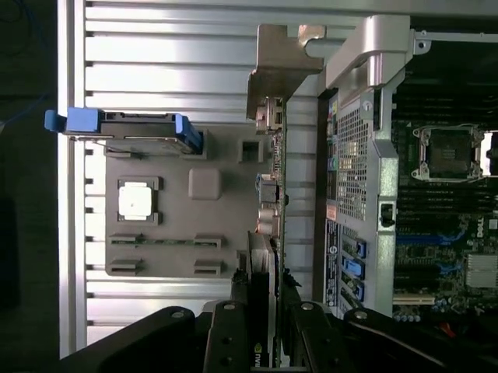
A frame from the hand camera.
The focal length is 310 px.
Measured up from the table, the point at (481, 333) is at 0.042 m.
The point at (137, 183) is 0.018 m above the table.
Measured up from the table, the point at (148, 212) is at 0.021 m.
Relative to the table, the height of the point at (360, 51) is 0.147 m.
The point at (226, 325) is 0.323 m above the table.
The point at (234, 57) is 0.000 m above the table.
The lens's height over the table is 0.414 m.
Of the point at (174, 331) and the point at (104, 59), the point at (104, 59) is lower.
